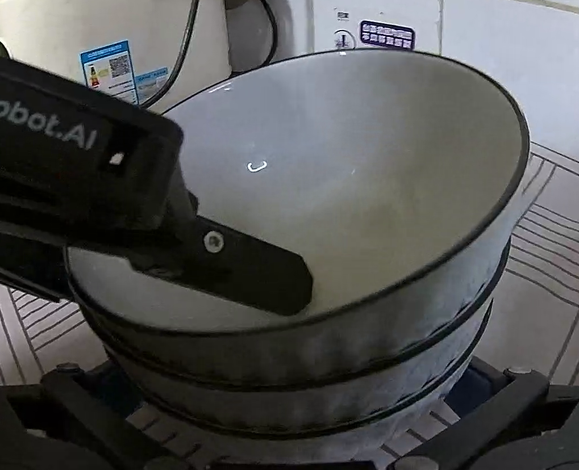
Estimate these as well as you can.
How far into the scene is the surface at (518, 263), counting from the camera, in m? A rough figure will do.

around 0.19 m

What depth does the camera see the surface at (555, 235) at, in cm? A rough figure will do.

around 21 cm

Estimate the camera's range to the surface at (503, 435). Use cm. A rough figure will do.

around 6 cm

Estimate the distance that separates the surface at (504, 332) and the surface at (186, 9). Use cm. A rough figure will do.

around 36 cm

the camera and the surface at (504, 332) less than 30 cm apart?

yes

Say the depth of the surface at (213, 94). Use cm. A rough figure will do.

around 14 cm

